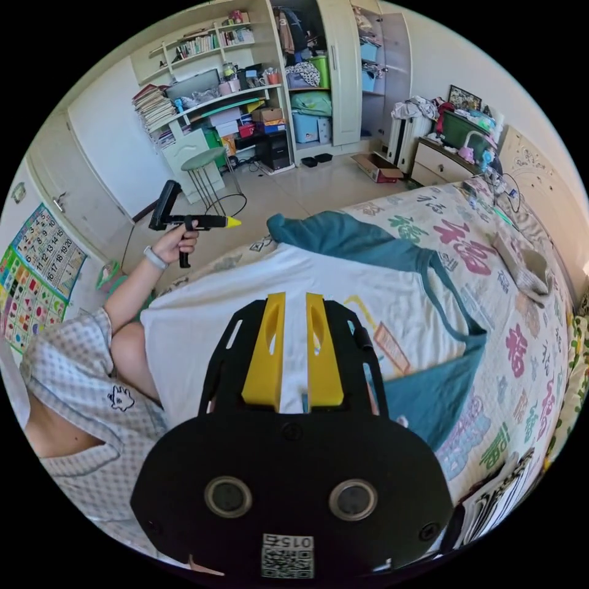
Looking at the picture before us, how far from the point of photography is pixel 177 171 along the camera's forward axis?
3.576ft

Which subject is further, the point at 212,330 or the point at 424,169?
the point at 424,169

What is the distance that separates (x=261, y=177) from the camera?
4.811 ft

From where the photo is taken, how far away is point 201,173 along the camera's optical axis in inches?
47.51

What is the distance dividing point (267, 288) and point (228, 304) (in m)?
0.079

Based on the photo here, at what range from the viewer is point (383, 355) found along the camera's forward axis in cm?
24.0

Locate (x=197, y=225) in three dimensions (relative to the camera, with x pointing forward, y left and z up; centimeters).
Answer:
(29.4, 19.2, 14.2)

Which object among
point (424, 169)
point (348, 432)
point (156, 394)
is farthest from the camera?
point (424, 169)

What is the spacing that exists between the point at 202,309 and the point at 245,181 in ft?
5.522

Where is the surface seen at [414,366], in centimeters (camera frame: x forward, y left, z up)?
(22.0, -19.0, -10.9)

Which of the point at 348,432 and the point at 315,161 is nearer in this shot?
the point at 348,432

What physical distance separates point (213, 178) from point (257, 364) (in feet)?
6.220

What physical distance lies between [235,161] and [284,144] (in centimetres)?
76.3

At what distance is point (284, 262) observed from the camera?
34.3 centimetres

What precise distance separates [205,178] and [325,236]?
5.362 feet

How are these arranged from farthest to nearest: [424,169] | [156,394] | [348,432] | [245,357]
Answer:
[424,169]
[156,394]
[245,357]
[348,432]

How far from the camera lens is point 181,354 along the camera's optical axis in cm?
26.2

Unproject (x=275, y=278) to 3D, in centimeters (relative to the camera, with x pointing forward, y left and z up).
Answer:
(32.9, 3.7, 3.7)

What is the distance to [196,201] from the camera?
4.699ft

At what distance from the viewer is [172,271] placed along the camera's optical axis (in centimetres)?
107.8

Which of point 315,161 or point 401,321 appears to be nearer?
point 401,321

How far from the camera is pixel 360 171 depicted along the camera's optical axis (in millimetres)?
1364

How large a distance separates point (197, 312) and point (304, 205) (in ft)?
3.804
